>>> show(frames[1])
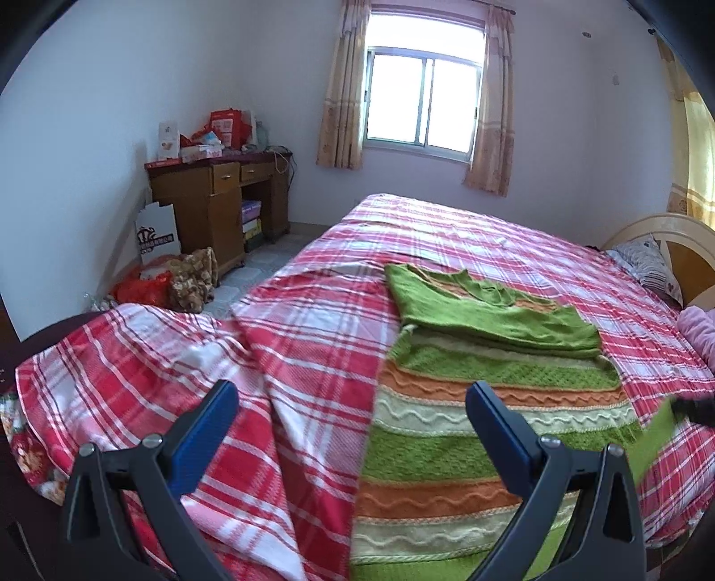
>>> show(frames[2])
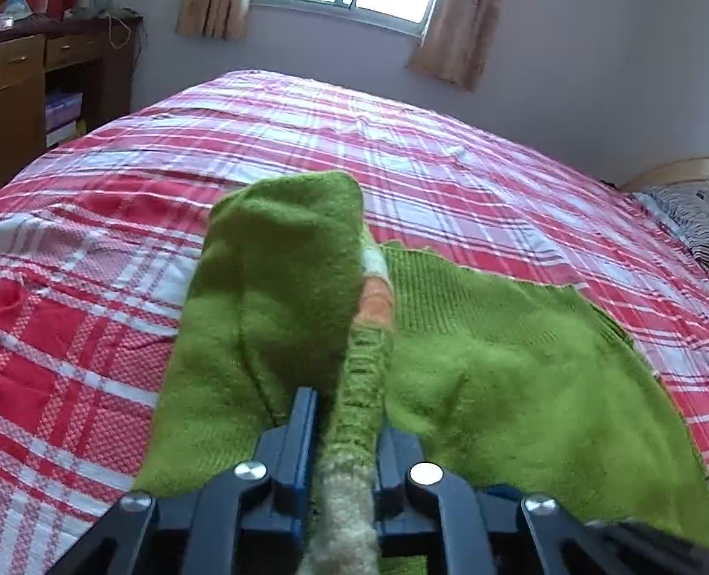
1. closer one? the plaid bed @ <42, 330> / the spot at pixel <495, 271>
The closer one is the plaid bed @ <42, 330>.
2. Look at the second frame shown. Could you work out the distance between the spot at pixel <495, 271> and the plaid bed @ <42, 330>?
They're about 0.34 m apart.
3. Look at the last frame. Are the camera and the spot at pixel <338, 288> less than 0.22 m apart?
yes
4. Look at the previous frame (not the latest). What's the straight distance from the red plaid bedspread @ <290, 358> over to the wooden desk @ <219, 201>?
Close to 1.46 m.
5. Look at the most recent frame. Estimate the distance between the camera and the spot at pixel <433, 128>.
Depth: 0.88 m.
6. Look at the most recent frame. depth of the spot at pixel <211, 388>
Depth: 0.14 m.
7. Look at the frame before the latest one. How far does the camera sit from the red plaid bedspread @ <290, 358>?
0.29 m or so.
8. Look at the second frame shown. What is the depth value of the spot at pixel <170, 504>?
The camera is 0.07 m from the spot at pixel <170, 504>.
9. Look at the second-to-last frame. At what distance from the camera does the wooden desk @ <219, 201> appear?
Close to 1.40 m.
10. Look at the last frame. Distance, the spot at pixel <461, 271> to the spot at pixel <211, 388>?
About 0.20 m apart.
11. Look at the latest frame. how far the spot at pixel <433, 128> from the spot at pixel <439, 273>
~0.74 m
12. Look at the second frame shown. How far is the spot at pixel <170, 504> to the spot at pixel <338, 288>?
It's about 0.10 m.
